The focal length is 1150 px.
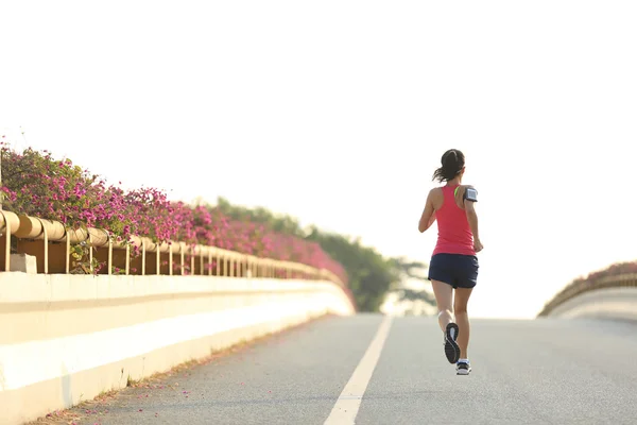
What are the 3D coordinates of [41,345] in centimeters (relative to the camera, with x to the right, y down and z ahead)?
(-196, 94, 814)

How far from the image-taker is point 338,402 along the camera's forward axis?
9.52 meters

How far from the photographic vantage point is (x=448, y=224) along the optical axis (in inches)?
417

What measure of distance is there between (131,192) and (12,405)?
6927 mm

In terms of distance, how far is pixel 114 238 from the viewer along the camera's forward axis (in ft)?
35.5

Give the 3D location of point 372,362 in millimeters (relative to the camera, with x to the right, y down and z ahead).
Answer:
(638, 1789, 13695)

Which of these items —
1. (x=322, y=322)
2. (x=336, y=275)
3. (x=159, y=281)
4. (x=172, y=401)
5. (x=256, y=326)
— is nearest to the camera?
(x=172, y=401)

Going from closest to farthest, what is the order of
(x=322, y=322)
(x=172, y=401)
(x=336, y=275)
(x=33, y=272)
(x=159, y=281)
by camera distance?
1. (x=33, y=272)
2. (x=172, y=401)
3. (x=159, y=281)
4. (x=322, y=322)
5. (x=336, y=275)

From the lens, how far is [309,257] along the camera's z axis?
125ft

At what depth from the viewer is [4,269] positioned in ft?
25.5

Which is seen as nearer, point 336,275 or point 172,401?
point 172,401

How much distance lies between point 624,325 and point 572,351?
1040cm

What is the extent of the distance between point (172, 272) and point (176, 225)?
617 millimetres

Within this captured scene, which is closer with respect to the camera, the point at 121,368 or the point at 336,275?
the point at 121,368

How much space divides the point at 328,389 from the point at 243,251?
444 inches

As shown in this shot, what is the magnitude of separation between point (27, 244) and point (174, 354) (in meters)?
3.71

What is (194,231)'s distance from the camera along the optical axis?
16.6 metres

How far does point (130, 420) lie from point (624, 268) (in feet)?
95.3

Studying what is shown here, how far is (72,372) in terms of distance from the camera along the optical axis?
8.84 meters

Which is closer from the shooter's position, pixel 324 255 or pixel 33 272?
pixel 33 272

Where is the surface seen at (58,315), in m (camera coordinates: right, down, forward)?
(-1.93, 0.76, 8.53)

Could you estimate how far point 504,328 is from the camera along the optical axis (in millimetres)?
23078

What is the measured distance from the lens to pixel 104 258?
10.9 m
